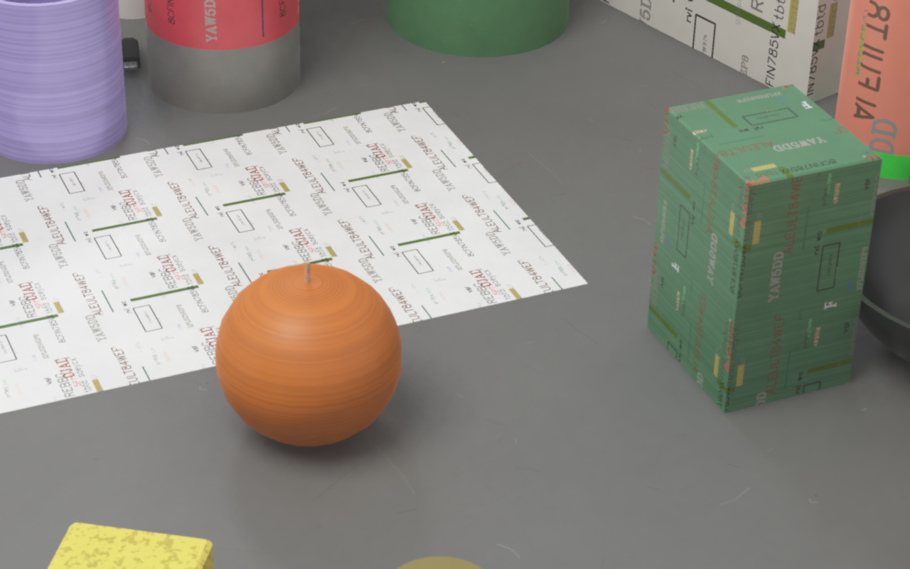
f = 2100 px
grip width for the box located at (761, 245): 0.100 metres
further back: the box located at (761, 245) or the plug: the plug
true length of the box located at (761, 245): 0.147 metres
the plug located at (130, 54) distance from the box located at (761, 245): 0.470 metres
